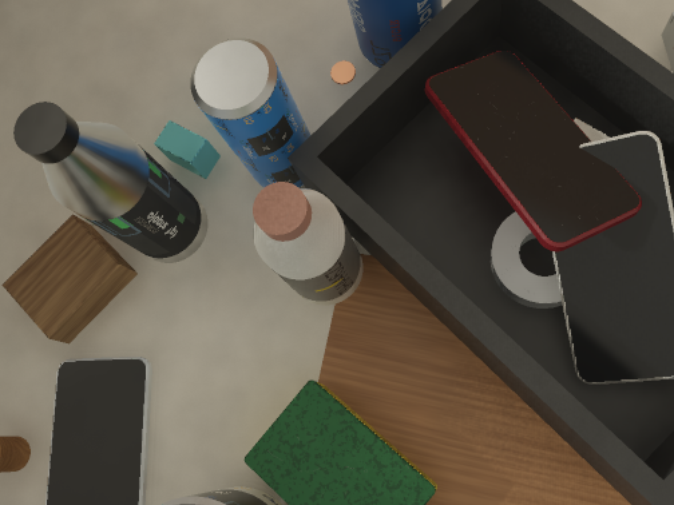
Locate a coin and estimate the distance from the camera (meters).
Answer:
(343, 72), 0.549 meters

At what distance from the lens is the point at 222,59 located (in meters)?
0.415

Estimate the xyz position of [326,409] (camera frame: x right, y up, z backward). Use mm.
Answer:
(-6, -100, -446)

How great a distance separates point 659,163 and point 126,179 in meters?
0.313

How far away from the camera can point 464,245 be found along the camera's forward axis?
1.624 ft

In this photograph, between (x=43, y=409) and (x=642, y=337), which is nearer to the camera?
(x=642, y=337)

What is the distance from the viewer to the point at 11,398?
527 millimetres

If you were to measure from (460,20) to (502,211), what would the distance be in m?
0.133

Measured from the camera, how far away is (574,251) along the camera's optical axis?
44.1 cm

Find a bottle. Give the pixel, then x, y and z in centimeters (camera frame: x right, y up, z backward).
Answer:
[306, 243], at (-1.7, 0.5, -39.5)

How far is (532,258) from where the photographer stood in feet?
1.590

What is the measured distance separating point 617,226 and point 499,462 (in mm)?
169

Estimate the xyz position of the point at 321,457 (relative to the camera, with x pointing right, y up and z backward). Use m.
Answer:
(-0.010, -0.128, -0.439)

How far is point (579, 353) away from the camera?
448 millimetres

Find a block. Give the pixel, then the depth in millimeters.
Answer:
[68, 279], 510 millimeters

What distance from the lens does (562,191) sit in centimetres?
41.5

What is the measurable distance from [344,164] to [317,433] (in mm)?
184

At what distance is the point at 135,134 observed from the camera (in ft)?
1.862
